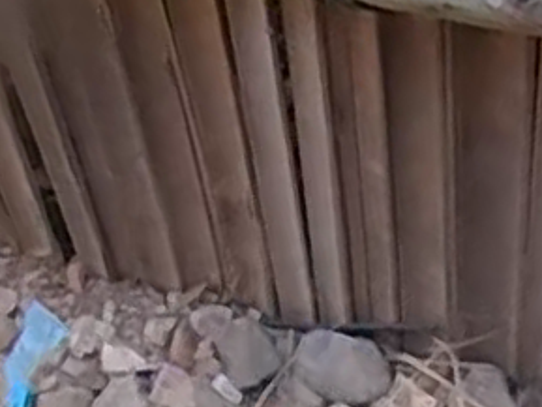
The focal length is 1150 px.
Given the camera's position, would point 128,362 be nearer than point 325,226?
No

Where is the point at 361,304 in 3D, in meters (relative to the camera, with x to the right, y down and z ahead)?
(0.066, 0.074, 0.841)

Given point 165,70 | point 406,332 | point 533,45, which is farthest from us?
point 406,332

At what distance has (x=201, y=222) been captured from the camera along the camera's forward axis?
33.79 inches

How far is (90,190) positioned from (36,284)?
10.4 centimetres

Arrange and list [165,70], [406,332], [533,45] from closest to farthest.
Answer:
[533,45] < [165,70] < [406,332]

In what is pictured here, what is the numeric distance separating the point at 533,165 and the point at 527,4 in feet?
0.554

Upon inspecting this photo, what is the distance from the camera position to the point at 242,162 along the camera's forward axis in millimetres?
807

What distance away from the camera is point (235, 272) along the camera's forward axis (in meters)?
0.882

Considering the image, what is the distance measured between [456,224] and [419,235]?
3.4cm

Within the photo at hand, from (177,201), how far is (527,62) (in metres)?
0.301

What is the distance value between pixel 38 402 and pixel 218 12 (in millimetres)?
347

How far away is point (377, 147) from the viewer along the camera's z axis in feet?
2.415

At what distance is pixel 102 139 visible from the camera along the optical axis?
820 mm

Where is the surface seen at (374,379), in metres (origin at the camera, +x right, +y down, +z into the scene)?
(0.075, 0.128, 0.831)

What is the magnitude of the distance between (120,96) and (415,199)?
209 mm

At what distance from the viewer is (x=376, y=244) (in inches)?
31.51

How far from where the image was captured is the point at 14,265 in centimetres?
93.1

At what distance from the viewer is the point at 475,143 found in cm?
70.6

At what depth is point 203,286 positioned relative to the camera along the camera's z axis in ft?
2.946

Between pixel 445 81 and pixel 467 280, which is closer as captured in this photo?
pixel 445 81

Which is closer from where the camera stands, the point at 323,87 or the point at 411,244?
the point at 323,87

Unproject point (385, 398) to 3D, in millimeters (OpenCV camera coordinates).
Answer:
(82, 140, 824)
